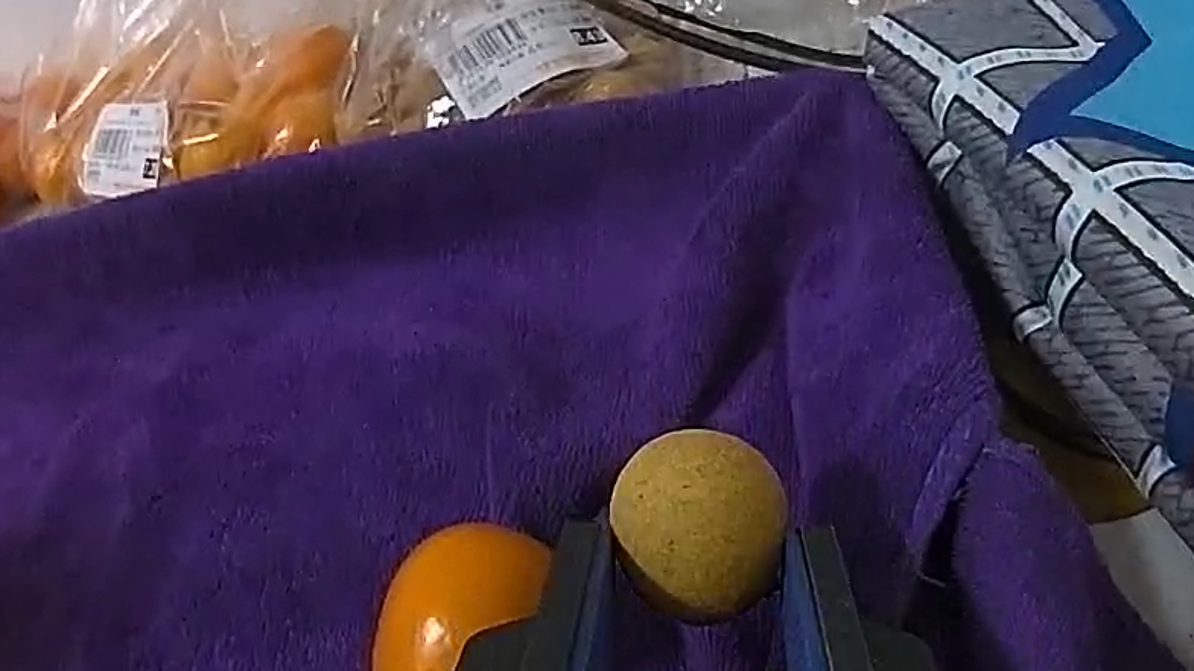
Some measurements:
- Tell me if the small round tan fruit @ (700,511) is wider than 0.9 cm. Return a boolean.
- True
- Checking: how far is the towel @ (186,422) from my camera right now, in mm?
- Approx. 211 mm.
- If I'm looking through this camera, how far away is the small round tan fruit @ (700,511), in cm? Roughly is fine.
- Approx. 11 cm.
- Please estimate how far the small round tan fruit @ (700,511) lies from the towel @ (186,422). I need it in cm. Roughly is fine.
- Approx. 16 cm.
